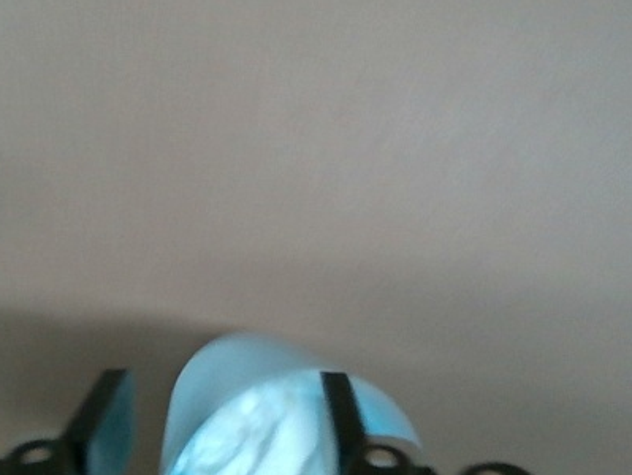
### I want to know how far the spot at pixel (x=312, y=149) is from the camera. (Unit: inches)
About 9.6 in.

### So how far is the spot at pixel (x=542, y=437) from the spot at pixel (x=62, y=19), in inches?
About 10.7 in.

### Is the spot at pixel (x=542, y=437) nearer to the camera than the spot at pixel (x=159, y=409), or the other way round?
The spot at pixel (x=159, y=409).

### what is distance of the spot at pixel (x=561, y=387) to the camera
(Unit: inches)
About 11.6 in.

